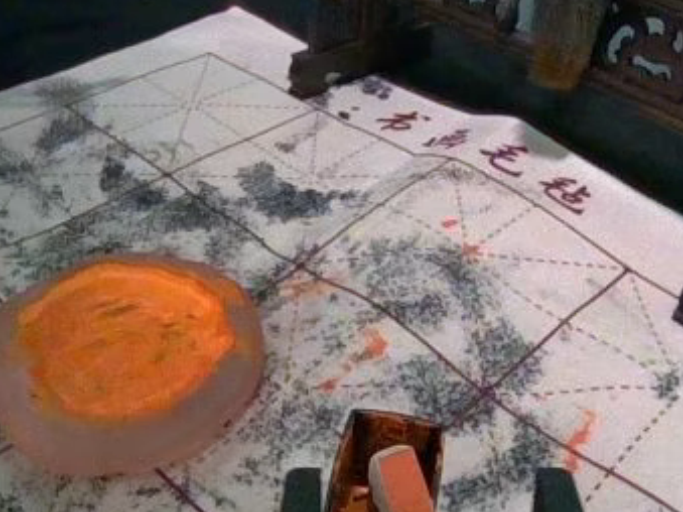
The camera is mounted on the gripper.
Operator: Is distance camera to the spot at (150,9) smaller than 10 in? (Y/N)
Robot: N
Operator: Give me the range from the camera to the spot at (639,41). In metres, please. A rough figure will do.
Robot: 0.32 m
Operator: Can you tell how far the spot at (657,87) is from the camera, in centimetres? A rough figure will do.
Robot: 33 cm
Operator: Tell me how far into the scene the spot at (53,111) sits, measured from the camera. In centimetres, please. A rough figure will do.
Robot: 44 cm
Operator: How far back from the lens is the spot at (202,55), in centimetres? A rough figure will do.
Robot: 49 cm
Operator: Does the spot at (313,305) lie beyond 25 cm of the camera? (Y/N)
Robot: Y
